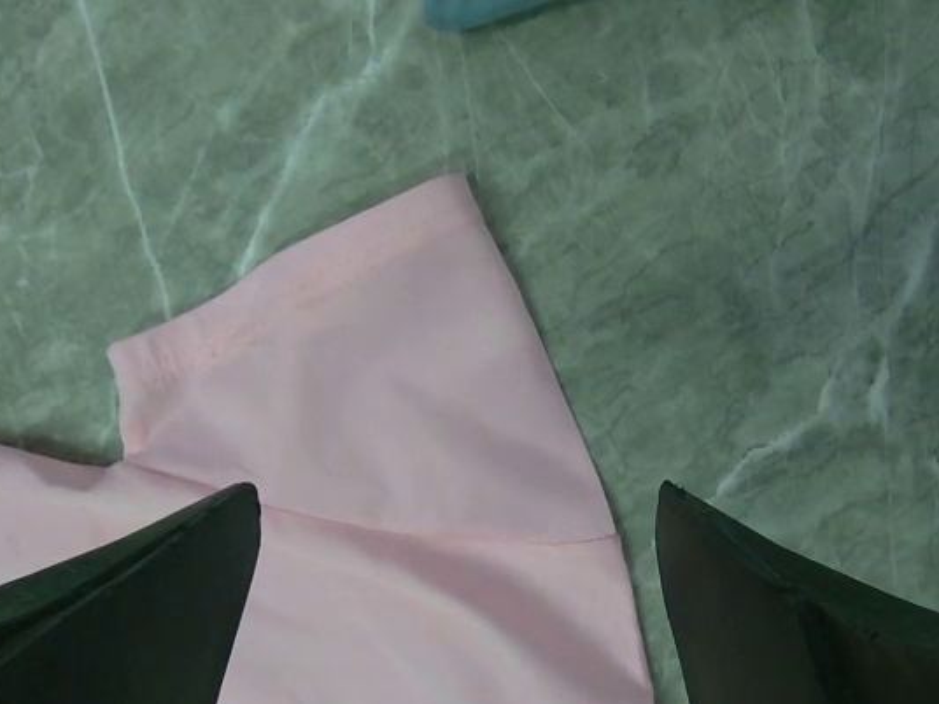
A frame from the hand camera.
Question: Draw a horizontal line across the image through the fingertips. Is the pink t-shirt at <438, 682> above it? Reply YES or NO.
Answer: NO

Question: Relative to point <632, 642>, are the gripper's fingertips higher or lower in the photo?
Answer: higher

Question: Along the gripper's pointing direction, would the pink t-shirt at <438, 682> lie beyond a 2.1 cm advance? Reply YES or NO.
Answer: NO

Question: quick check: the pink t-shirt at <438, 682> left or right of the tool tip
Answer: left

